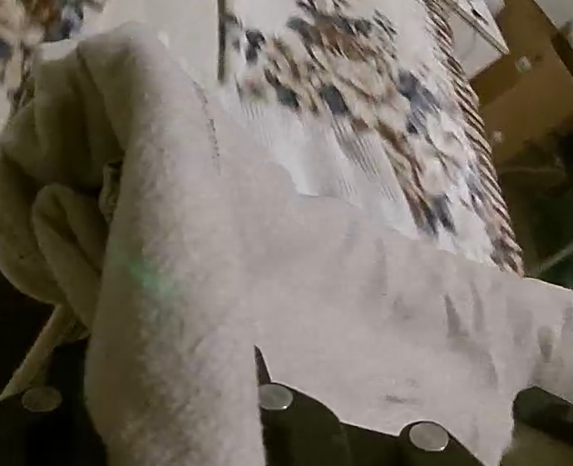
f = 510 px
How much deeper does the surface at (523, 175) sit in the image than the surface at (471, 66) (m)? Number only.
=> 0.50
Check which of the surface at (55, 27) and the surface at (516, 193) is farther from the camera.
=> surface at (516, 193)
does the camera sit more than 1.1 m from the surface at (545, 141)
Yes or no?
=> yes
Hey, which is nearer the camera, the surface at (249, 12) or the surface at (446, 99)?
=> surface at (249, 12)
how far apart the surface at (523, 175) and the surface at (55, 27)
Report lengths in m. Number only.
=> 2.03
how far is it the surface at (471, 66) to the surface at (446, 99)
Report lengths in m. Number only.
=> 0.82
